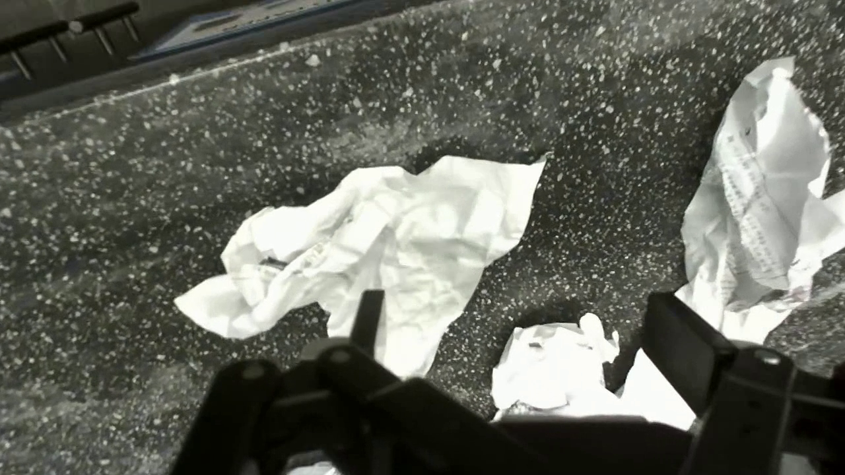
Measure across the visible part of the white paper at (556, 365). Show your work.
Actual span: about 6.4 cm
Endpoints: (494, 369), (602, 363)
Span in the image = sqrt((602 - 494)^2 + (369 - 363)^2) = 108 px
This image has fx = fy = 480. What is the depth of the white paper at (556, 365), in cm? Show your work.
Distance = focal length * actual span / span in the image = 480 * 6.4 / 108 = 28.4 cm
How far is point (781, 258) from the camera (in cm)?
22.0
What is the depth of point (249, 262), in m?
0.21
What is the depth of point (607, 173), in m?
0.25
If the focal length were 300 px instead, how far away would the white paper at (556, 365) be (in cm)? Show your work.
Distance = focal length * actual span / span in the image = 300 * 6.4 / 108 = 17.8 cm
